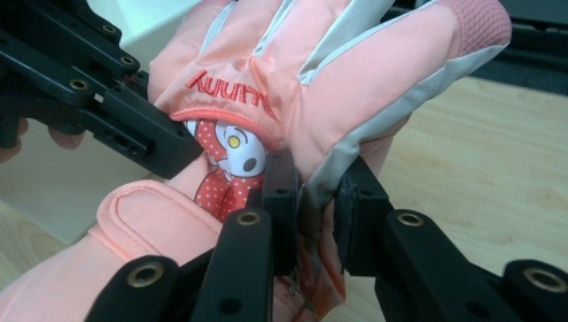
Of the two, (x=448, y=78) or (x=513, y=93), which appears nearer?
(x=448, y=78)

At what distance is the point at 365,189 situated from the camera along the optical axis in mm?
80

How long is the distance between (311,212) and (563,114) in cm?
43.1

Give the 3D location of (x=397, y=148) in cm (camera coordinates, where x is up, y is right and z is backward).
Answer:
(1.5, 13.4, -34.4)

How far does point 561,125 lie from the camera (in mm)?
345

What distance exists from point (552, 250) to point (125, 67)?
1.137ft

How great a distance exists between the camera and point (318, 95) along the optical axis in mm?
91

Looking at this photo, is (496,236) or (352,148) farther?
(496,236)

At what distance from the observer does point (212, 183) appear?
108 millimetres

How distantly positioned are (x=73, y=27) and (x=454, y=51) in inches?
5.63

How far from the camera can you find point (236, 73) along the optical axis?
0.359 feet

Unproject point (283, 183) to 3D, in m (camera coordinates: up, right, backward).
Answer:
(-0.006, 0.000, -0.083)

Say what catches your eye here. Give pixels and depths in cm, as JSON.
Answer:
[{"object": "glove", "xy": [348, 81], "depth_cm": 8.6}]

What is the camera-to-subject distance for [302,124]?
9.6 centimetres

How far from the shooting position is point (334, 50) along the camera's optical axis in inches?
3.74

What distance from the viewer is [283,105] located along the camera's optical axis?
0.340ft

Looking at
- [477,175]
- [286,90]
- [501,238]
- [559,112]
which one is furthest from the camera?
[559,112]

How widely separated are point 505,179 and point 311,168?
0.305 meters
